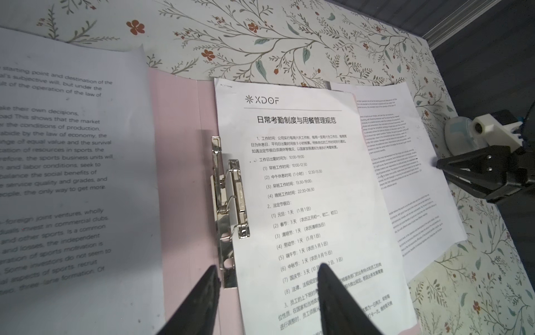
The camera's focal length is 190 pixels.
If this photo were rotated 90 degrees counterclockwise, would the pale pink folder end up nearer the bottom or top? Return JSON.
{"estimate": "bottom"}
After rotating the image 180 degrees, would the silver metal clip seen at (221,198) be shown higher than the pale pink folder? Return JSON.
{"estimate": "yes"}
